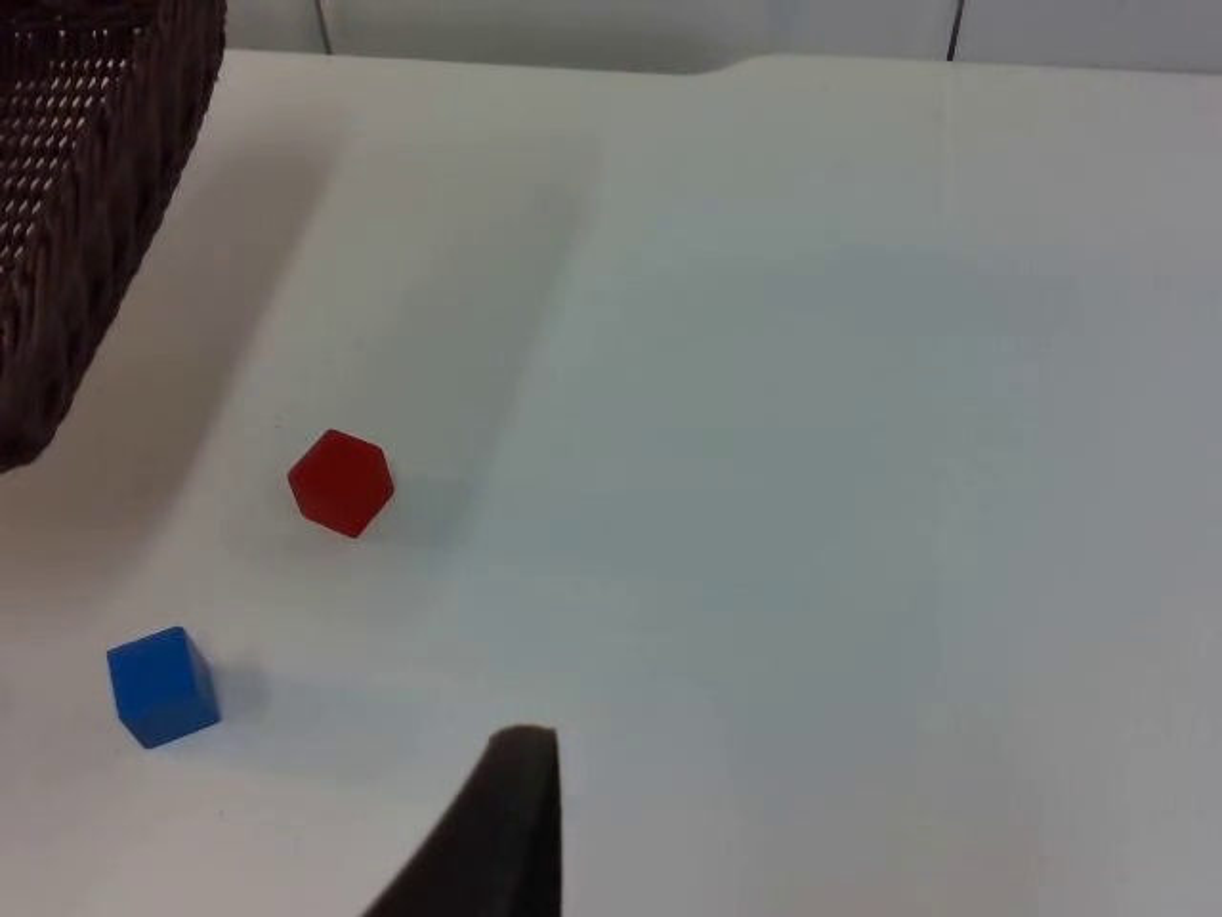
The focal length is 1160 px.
**Question:** Estimate the distance from the camera to the red block at pixel x=340, y=484.
**Answer:** About 47.9 cm.

**Question:** For a two-finger grasp, how wide is the red block at pixel x=340, y=484?
**Answer:** Probably around 3.9 cm.

**Question:** How much distance separates the camera from the small blue block at pixel x=163, y=684?
**Answer:** It's about 41.7 cm away.

